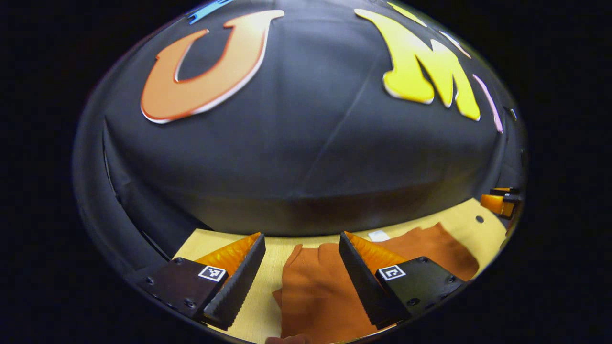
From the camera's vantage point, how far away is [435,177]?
0.780 ft

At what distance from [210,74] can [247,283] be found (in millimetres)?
311

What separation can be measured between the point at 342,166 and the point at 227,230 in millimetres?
352

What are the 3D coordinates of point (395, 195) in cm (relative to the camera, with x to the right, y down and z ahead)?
(18.7, 4.8, 27.3)

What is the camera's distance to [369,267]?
0.077 m

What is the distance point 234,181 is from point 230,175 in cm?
1.4

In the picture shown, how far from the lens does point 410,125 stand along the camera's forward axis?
20.4 cm

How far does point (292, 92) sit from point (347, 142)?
11.6 cm

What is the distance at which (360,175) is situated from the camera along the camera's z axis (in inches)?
9.59

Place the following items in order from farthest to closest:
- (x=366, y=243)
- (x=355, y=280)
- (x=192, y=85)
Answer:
(x=192, y=85) → (x=366, y=243) → (x=355, y=280)

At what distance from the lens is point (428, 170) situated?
23.3 centimetres

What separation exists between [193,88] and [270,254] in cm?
42.9

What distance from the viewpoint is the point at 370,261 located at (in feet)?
0.278

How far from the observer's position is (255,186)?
243 millimetres

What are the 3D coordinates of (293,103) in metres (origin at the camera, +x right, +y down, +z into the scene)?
(-0.015, -0.115, 0.193)

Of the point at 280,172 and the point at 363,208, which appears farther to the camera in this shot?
the point at 363,208

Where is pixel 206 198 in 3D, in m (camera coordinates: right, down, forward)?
(-0.199, 0.054, 0.261)

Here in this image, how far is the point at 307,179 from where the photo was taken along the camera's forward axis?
242 millimetres

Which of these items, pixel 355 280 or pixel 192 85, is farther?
pixel 192 85

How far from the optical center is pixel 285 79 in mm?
179

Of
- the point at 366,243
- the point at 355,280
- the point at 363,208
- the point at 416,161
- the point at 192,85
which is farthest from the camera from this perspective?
the point at 363,208

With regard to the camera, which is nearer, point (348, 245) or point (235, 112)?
point (348, 245)

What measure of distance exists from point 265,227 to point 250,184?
0.148 metres
